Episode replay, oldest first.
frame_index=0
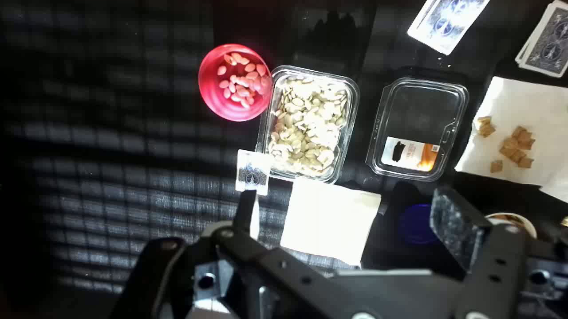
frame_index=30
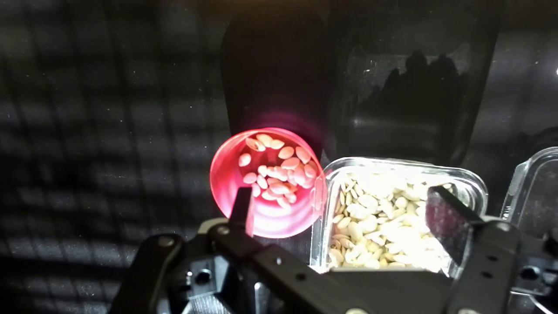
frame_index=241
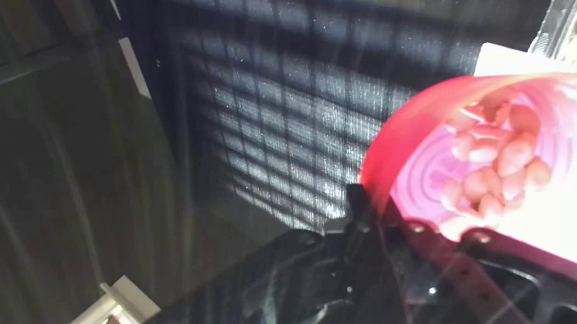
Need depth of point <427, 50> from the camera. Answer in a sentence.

The distance between the lens and point <427, 50> is 37.4 centimetres.

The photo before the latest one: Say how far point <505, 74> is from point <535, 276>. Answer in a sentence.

distance from point <505, 74> to point <535, 276> is roughly 22.7 centimetres

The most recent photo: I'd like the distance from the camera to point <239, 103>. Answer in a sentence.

Point <239, 103> lies at roughly 64.6 centimetres from the camera.

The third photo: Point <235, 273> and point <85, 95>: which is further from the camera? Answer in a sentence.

As for point <235, 273> and point <85, 95>, the farther away is point <85, 95>.

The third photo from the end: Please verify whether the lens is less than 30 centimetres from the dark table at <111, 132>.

No.

